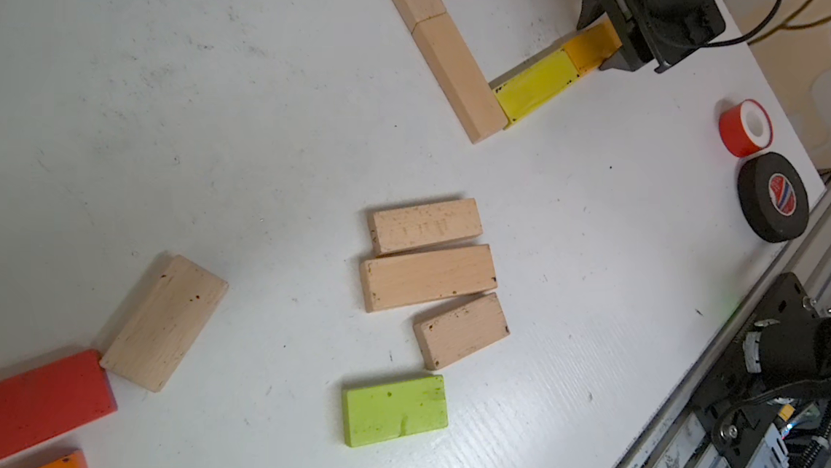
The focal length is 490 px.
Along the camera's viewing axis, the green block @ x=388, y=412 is 28.0 cm out.
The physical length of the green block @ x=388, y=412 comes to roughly 5.9 cm.
